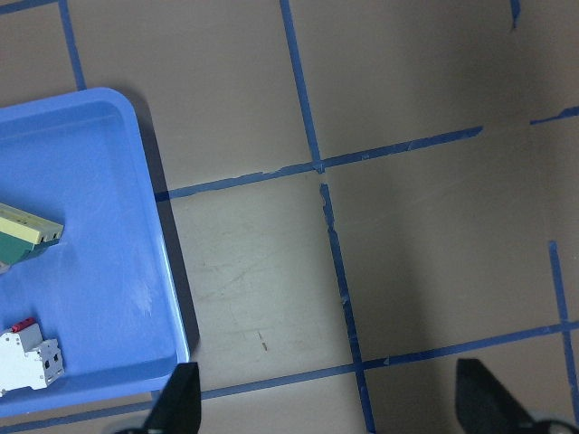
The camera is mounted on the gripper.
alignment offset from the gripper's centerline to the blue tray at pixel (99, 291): Left 235 mm and down 62 mm
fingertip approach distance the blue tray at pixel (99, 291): 314 mm
